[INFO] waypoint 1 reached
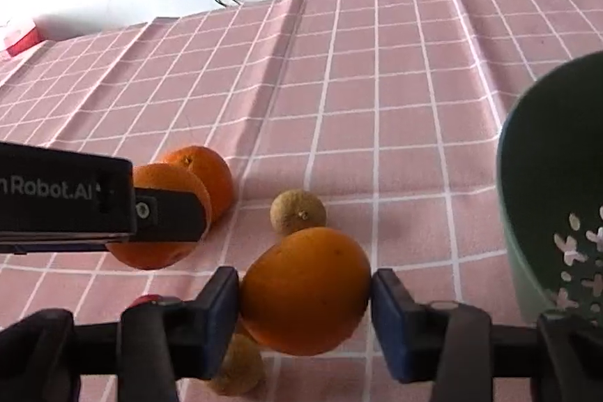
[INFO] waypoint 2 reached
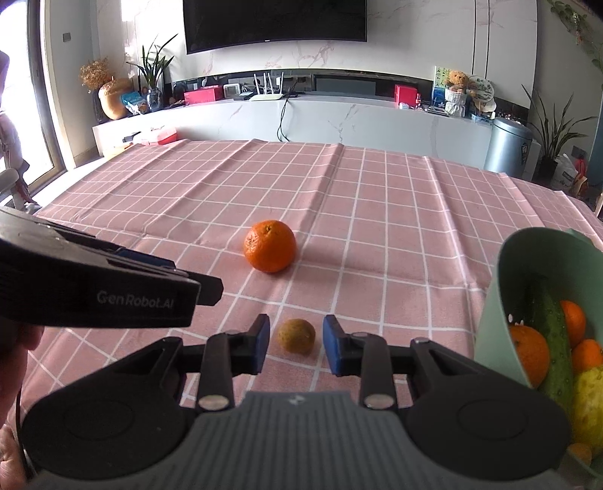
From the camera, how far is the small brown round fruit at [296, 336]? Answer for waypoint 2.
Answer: 17 cm.
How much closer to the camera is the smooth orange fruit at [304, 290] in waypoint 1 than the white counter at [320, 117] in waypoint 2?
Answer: 139 cm.
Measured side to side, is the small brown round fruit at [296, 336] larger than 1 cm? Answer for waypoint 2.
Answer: Yes.
